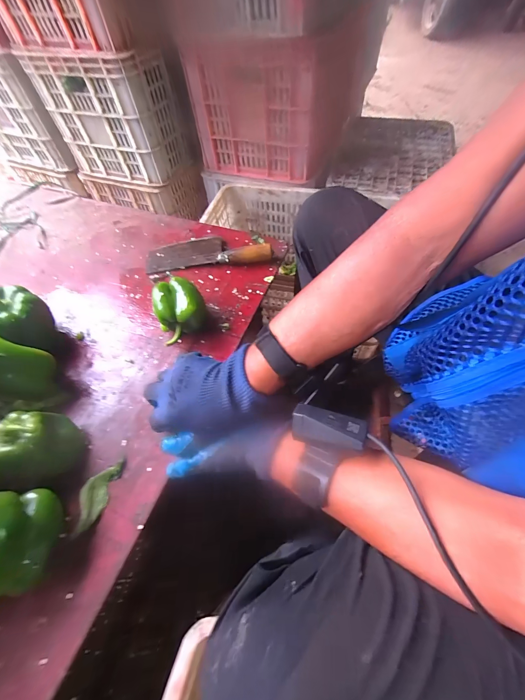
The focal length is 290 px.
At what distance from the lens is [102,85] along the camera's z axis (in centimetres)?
61.4

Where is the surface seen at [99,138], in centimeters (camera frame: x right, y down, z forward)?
(-43.3, -56.3, 73.4)

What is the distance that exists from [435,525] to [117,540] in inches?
12.67

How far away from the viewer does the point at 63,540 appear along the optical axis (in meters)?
0.328

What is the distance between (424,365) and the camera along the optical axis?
0.242 meters

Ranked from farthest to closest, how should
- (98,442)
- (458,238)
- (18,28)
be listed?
(18,28) > (98,442) > (458,238)

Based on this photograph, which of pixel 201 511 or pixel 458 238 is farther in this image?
pixel 201 511

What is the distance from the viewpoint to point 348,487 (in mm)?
267

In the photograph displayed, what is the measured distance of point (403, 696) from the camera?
0.170 m

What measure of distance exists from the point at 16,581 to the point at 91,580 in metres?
0.069

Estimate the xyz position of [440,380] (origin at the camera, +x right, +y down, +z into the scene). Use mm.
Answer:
(141, 23, 230)

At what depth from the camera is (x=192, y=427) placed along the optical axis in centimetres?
31.7

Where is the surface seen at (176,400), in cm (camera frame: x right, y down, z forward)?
(-9.4, 5.4, 31.1)

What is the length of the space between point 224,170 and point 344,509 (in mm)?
889

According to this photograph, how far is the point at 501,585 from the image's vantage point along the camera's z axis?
0.627 ft

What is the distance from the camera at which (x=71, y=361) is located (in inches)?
17.88

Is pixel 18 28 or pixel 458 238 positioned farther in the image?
pixel 18 28

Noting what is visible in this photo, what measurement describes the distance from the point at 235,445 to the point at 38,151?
1.091 meters

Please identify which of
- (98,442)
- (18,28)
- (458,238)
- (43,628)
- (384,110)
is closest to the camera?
(458,238)

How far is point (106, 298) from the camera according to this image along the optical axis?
20.34 inches

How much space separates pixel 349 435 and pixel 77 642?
0.329m

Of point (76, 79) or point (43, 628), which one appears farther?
point (76, 79)

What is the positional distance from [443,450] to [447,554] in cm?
12.2
